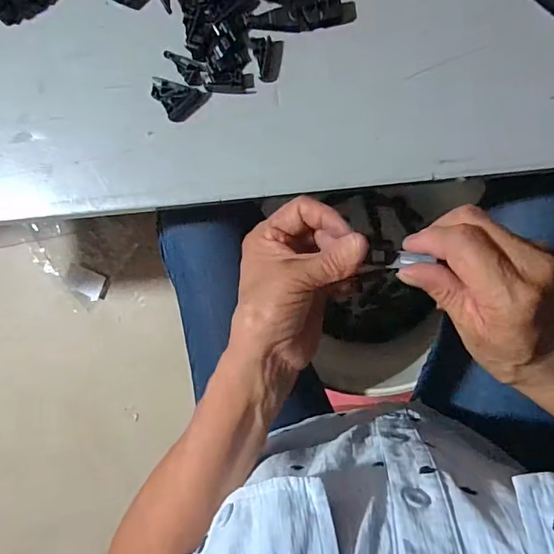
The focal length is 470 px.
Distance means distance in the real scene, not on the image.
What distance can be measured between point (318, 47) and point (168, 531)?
0.348m

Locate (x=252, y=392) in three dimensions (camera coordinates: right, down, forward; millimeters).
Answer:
(-15, 71, 291)

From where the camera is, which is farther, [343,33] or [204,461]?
[343,33]

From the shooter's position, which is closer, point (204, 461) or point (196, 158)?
point (204, 461)

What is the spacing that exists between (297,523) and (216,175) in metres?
0.241

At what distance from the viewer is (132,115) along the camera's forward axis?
363 mm

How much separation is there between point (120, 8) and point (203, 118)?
0.368 feet

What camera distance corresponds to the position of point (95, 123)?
1.214 feet

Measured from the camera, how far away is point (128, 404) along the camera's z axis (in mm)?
985

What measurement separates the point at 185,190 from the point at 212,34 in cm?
11.6

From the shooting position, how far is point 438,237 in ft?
0.840

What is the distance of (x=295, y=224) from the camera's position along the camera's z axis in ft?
1.017

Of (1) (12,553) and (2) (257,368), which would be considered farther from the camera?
(1) (12,553)

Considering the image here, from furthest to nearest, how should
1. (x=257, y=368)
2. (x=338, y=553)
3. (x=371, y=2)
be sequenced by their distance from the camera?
(x=371, y=2) → (x=257, y=368) → (x=338, y=553)

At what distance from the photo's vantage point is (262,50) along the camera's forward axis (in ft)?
1.103

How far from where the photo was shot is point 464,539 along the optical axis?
213mm

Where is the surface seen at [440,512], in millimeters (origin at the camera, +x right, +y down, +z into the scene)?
(79, 113, 228)

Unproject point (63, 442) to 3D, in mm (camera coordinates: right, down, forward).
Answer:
(-450, 349, 983)

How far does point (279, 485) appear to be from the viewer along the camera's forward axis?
0.236 m

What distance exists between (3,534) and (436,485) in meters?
1.045

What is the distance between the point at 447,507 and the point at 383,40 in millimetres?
301

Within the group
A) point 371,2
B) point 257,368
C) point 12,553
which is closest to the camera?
point 257,368

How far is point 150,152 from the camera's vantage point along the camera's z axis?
1.178ft
